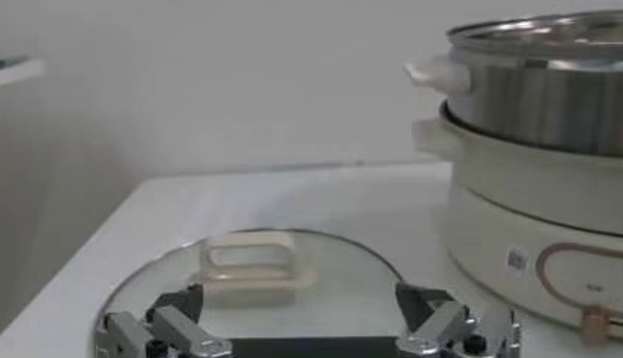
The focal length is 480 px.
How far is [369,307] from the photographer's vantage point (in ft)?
1.41

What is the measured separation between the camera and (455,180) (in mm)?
467

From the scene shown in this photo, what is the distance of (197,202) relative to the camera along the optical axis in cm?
68.3

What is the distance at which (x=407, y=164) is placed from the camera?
30.83 inches

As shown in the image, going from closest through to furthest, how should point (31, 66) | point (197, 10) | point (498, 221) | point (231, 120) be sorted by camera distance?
point (498, 221), point (31, 66), point (197, 10), point (231, 120)

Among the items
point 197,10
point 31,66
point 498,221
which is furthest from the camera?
point 197,10

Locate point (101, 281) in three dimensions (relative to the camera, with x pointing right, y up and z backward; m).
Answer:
(-0.224, -0.109, -0.493)

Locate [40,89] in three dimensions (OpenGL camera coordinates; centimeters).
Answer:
(-44.4, 14.5, -75.1)

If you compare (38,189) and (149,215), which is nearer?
(149,215)

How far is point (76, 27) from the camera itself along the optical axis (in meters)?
0.72

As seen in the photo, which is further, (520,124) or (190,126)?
(190,126)

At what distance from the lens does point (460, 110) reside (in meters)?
0.43

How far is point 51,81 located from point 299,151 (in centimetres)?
41.8

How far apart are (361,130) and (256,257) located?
391 millimetres

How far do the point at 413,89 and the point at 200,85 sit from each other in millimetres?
329

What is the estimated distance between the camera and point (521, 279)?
39.9 centimetres

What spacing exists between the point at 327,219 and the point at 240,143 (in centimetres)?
24.5

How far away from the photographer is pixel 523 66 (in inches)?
13.89

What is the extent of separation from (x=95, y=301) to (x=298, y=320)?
0.676 feet

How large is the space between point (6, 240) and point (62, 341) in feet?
1.83

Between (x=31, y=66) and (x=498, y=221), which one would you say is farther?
(x=31, y=66)

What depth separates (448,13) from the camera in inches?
27.84

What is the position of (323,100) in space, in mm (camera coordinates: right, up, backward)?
(17, 122, -755)
